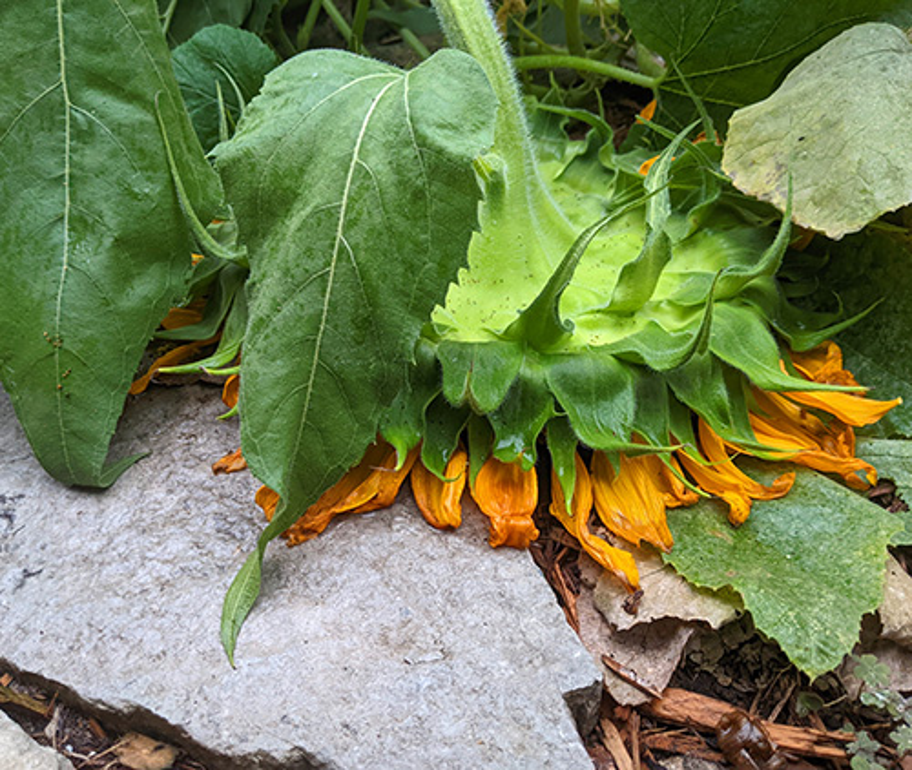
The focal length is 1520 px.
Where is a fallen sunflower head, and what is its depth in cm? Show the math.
Pixel: (610, 365)
Opposite edges: (259, 491), (850, 322)
Apparent span = √((850 - 259)² + (491 - 322)²) = 615 px
True span ≈ 24.9 cm
Depth = focal length × true span / apparent span = 1520 × 24.9 / 615 = 61.5 cm
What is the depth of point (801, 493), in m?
0.632
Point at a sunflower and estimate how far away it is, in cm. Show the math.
Pixel: (613, 478)
Opposite edges: (269, 517), (898, 402)
Apparent span = √((898 - 269)² + (517 - 402)²) = 639 px
True span ≈ 26.0 cm
Depth = focal length × true span / apparent span = 1520 × 26.0 / 639 = 61.8 cm
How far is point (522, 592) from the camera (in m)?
0.586
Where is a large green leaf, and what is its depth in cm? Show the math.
Pixel: (343, 254)
Opposite edges: (228, 648), (393, 68)
Apparent span = √((393 - 228)² + (648 - 68)²) = 603 px
True span ≈ 21.1 cm
Depth = focal length × true span / apparent span = 1520 × 21.1 / 603 = 53.2 cm
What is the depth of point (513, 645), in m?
0.566
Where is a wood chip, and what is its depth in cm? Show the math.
Pixel: (717, 708)
Opposite edges: (648, 703), (843, 749)
Apparent span = √((843 - 648)² + (749 - 703)²) = 200 px
True span ≈ 7.7 cm
Depth = focal length × true span / apparent span = 1520 × 7.7 / 200 = 58.5 cm
